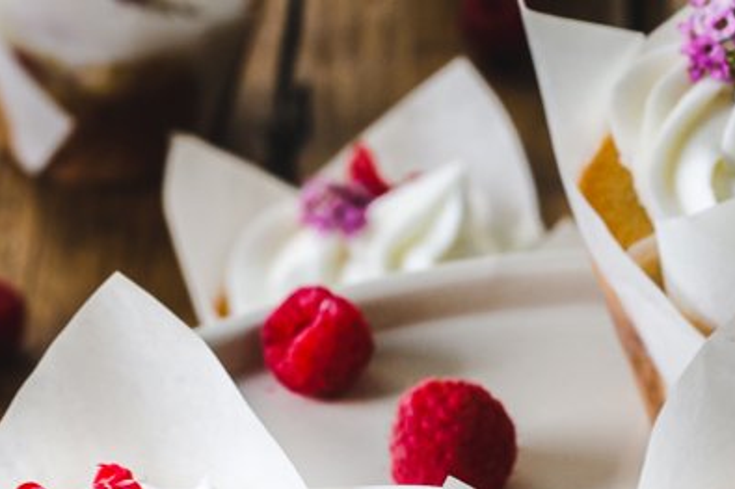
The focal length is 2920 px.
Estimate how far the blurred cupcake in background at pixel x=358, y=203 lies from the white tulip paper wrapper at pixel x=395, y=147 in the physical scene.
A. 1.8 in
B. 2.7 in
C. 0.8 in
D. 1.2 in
A
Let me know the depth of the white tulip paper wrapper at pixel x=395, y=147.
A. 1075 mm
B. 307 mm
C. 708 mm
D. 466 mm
C
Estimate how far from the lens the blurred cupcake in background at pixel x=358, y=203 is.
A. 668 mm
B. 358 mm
A
